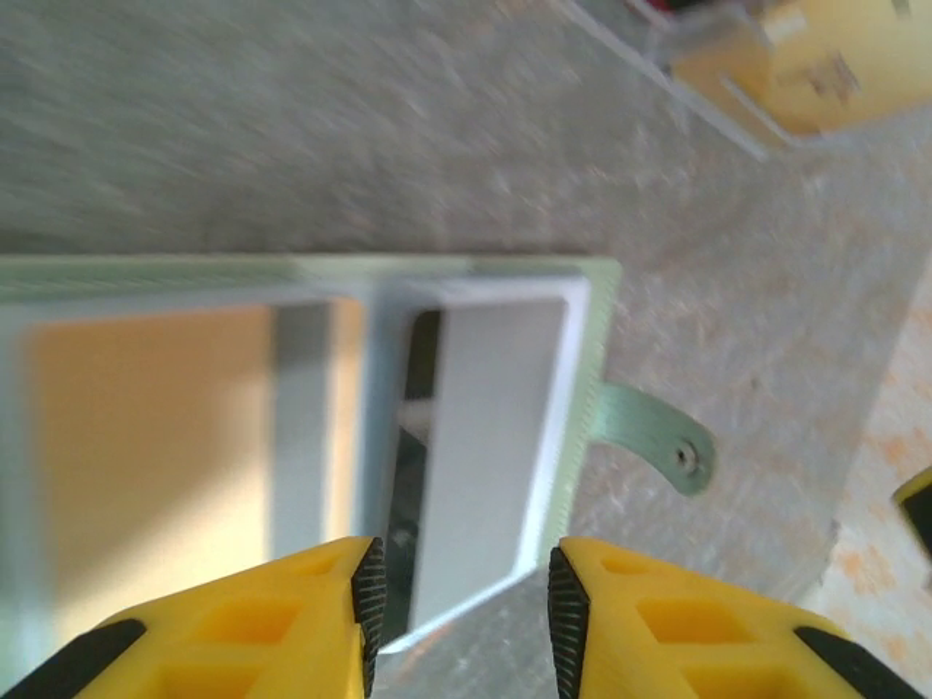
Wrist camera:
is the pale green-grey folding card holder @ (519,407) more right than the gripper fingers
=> yep
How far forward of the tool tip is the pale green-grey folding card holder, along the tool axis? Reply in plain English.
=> In the pointing direction, the distance still to close between the jaws and the pale green-grey folding card holder is 6.3cm.
